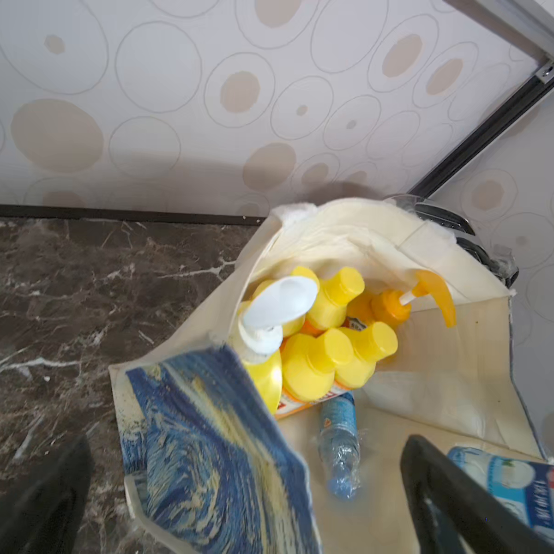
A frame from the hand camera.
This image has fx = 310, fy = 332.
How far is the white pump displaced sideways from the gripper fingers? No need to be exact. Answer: 0.02m to the right
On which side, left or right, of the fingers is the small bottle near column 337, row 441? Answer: right
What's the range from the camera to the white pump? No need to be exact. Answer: 0.18m
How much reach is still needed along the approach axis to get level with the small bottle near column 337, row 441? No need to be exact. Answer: 0.19m
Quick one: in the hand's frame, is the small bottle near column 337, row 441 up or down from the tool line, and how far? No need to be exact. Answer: 0.25m down
